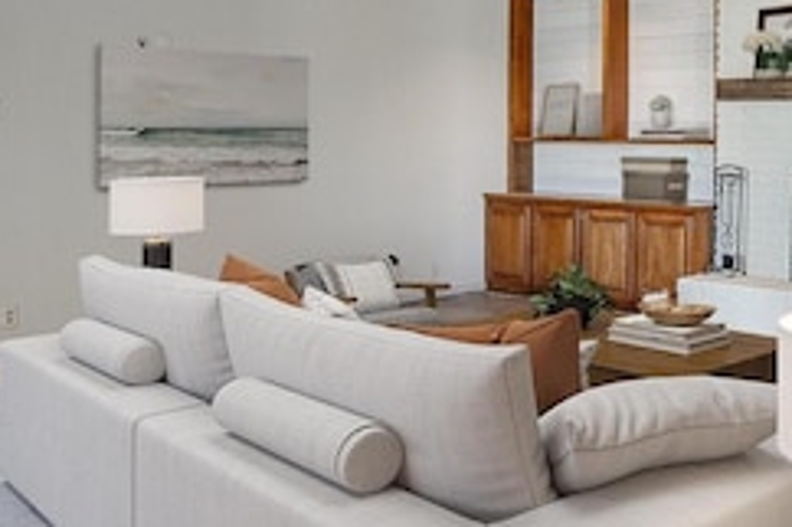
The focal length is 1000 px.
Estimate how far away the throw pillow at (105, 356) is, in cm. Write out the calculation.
Endpoints: (57, 335), (165, 371)
Actual span: about 34.4 cm
Span in the image = sqrt((165 - 57)^2 + (371 - 335)^2) = 114 px
Depth = focal length * actual span / span in the image = 1000 * 34.4 / 114 = 301.8 cm
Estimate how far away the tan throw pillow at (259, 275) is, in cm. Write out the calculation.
Endpoints: (220, 265), (301, 293)
Actual span: about 29.3 cm
Span in the image = sqrt((301 - 220)^2 + (293 - 265)^2) = 86 px
Depth = focal length * actual span / span in the image = 1000 * 29.3 / 86 = 340.7 cm
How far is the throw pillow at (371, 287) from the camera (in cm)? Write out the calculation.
Endpoints: (340, 291), (398, 291)
Actual span: about 32.8 cm
Span in the image = 398 - 340 = 58 px
Depth = focal length * actual span / span in the image = 1000 * 32.8 / 58 = 565.5 cm
